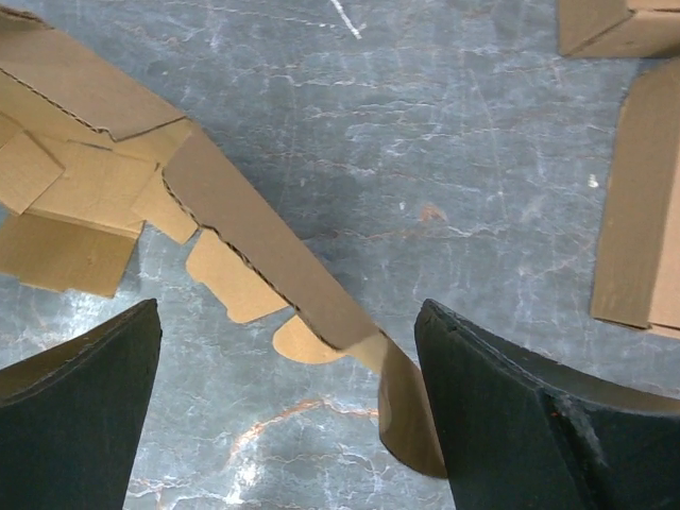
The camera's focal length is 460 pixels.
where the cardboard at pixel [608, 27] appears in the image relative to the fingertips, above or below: above
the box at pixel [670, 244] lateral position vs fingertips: right by 24.0 cm
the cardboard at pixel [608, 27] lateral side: right
